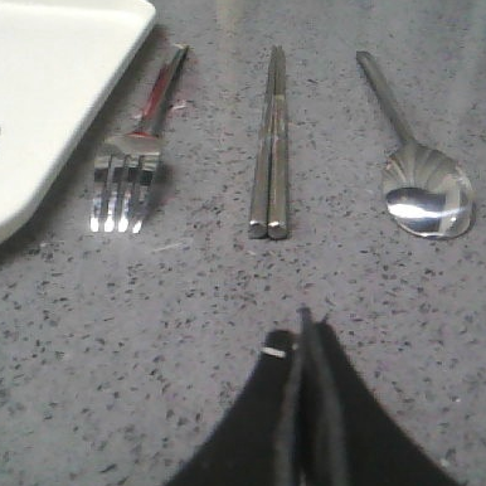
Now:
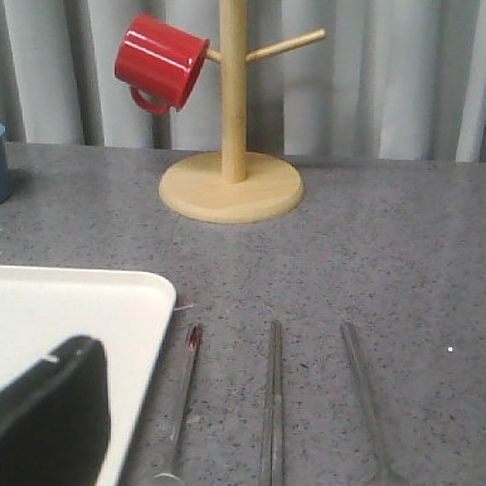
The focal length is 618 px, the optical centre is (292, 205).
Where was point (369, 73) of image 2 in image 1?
out of view
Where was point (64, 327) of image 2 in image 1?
[20, 38]
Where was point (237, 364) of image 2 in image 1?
[230, 76]
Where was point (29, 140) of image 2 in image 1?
out of view
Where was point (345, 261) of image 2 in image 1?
[360, 11]
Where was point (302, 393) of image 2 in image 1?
[310, 100]
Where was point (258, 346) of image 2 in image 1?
[256, 65]
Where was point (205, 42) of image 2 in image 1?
out of view
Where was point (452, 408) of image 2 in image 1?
out of view
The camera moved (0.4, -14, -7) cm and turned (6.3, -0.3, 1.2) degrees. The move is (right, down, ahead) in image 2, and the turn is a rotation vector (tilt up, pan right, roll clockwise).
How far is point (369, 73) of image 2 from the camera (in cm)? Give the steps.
In image 1: out of view, so can't triangulate
Estimated depth ≈ 69.8 cm
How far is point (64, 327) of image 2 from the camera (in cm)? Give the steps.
In image 1: (20, 38)
Lens distortion: small
With the camera's turn undone = (20, 38) rotated by (-6.3, 0.3, -1.2) degrees = (27, 115)
Disparity in y = 115 - 327 = -212 px
Pixels from centre = 115 - 205 = -90 px
Depth = (focal length × move down - pixels from centre × move ahead) / disparity = (618 × (-14) - (-90) × (-7)) / (-212) = (-8652 - 630) / (-212) = -9282 / (-212) = 43.8 cm
